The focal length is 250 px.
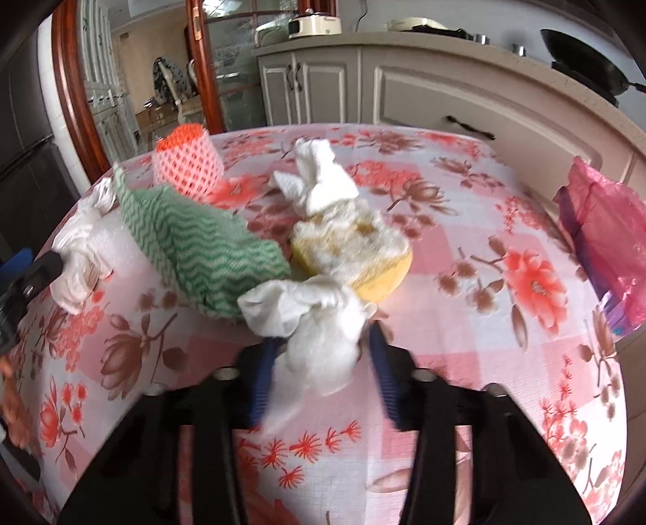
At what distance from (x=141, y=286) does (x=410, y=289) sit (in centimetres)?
20.1

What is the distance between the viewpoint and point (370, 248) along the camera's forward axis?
0.444ft

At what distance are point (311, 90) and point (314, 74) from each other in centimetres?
7.8

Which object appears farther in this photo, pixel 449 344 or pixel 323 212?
pixel 323 212

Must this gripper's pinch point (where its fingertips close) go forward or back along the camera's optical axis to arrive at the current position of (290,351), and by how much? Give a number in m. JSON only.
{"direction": "back", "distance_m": 0.031}

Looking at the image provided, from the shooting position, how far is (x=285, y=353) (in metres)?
0.099

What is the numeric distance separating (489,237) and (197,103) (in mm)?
2740

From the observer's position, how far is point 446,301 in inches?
5.62

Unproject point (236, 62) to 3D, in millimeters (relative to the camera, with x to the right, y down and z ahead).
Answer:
(-512, -1191, 1018)

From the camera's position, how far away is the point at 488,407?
0.185 feet

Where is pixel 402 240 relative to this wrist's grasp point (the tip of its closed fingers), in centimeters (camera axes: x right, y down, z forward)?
(4.3, -5.1, 0.7)

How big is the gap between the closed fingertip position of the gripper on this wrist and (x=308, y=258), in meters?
0.043

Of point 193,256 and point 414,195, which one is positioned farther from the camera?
point 414,195

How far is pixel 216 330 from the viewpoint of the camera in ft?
0.450

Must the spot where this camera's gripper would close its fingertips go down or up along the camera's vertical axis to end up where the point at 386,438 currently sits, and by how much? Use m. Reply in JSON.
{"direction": "down", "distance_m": 0.045}

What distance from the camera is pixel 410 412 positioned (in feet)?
0.215

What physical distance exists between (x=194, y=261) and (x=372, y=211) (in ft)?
0.350

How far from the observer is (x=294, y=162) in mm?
270

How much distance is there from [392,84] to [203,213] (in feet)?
2.173

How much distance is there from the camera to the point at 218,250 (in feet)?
0.385

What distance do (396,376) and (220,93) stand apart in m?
1.588

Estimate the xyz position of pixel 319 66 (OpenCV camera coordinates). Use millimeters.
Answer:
(-17, -715, 675)

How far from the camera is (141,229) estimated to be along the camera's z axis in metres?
0.120

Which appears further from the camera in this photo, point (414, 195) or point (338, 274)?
point (414, 195)

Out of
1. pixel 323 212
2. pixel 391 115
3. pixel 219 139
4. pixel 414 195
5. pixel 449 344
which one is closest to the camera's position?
pixel 449 344

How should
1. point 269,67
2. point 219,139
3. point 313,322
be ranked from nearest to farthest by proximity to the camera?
point 313,322
point 219,139
point 269,67

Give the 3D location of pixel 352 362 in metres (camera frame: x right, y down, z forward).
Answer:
(0.012, 0.040, 0.100)
